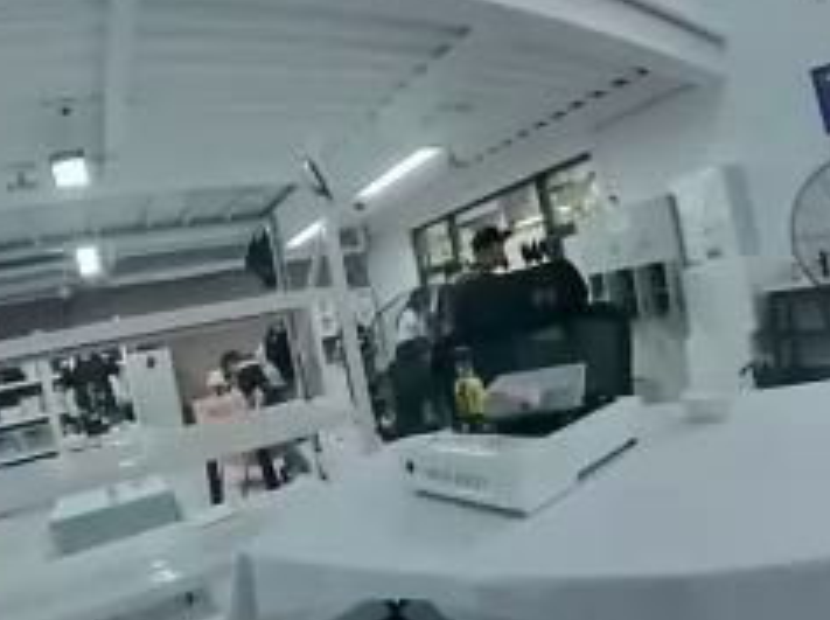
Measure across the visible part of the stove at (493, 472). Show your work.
Actual size ≈ 33.8 cm
Endpoints: (411, 489), (628, 446)
Size in the image = sqrt((628 - 411)^2 + (489 - 446)^2) = 221 px
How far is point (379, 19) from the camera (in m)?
2.480
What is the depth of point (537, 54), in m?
3.164
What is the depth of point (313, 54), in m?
2.713
